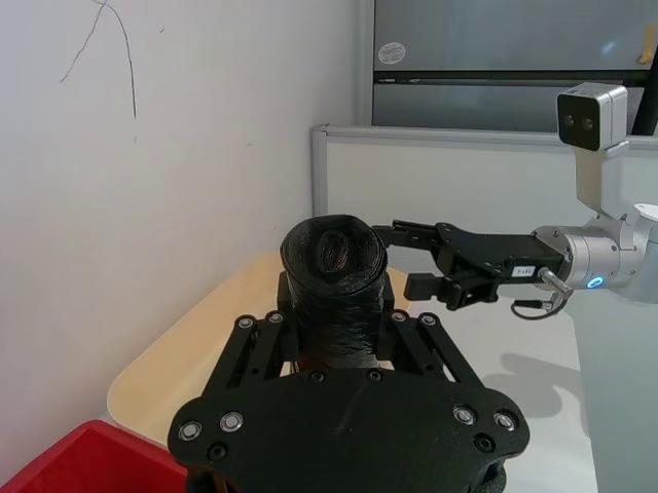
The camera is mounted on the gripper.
Determine the additional camera distance of the point at (272, 166) over the point at (139, 367).
A. 29 centimeters
B. 14 centimeters
C. 63 centimeters
-> A
In this picture, how far from the camera is the point at (100, 339)?
A. 22 centimeters
B. 90 centimeters
C. 11 centimeters
D. 45 centimeters
-> D
Depth check: which is nearer the camera, the point at (498, 264) or the point at (340, 192)?
A. the point at (498, 264)
B. the point at (340, 192)
-> A
How far apart, point to point, are the point at (337, 38) and the point at (340, 192)?
A. 33 centimeters
B. 152 centimeters
C. 15 centimeters
D. 71 centimeters
-> A
Distance, the point at (139, 367) to the point at (100, 339)?
A. 6 centimeters
B. 12 centimeters
C. 22 centimeters
-> A
Camera distance of the point at (385, 40)?
A. 37 centimeters
B. 58 centimeters
C. 92 centimeters
-> C
